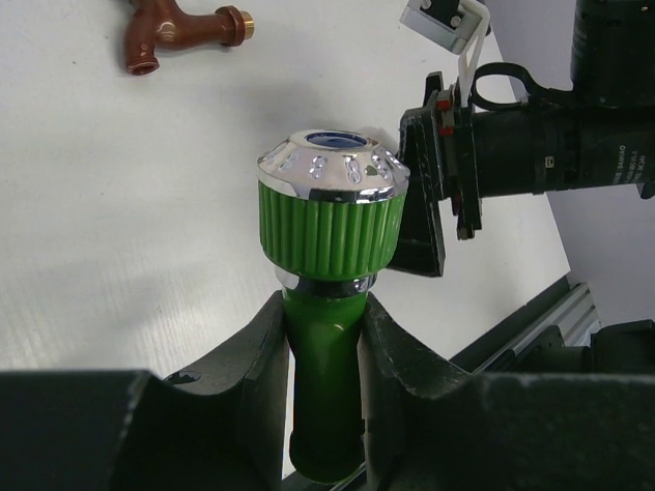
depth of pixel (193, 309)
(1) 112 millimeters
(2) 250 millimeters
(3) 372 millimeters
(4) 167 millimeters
2
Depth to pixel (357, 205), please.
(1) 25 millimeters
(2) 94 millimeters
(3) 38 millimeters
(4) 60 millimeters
2
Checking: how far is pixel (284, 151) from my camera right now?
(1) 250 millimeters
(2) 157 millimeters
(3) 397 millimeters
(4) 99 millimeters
4
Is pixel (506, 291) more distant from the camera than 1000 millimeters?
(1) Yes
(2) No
2
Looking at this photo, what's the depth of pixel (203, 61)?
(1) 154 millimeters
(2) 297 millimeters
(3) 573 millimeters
2
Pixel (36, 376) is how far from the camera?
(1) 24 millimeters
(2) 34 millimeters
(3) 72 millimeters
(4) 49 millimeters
2
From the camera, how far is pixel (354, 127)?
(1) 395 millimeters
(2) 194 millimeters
1
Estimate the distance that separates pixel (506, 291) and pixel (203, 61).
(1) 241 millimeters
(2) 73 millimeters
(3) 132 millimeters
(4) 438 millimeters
4
